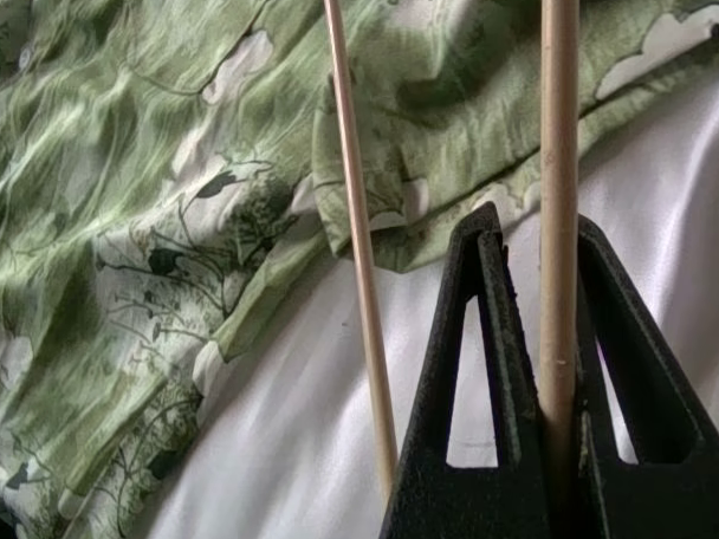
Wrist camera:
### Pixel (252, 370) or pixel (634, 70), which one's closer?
pixel (634, 70)

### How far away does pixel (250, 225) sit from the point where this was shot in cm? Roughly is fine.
32 centimeters

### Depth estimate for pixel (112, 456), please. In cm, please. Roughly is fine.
37 centimeters

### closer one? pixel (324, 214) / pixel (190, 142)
pixel (324, 214)

